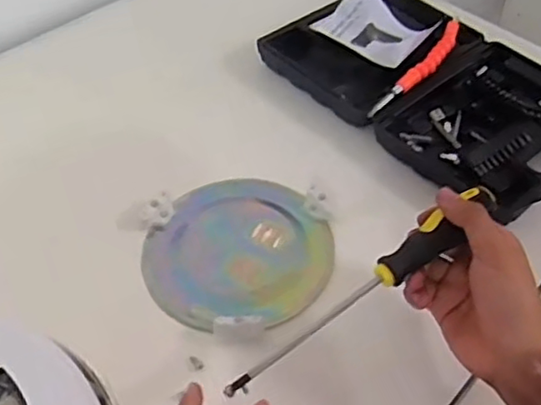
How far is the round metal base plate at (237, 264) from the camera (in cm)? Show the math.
Endpoints: (141, 255), (334, 255)
True span ≈ 16.7 cm
Span in pixels = 334 - 141 = 193 px
Focal length ≈ 650 px
Distance from the camera = focal length × true span / span in pixels = 650 × 16.7 / 193 = 56.2 cm
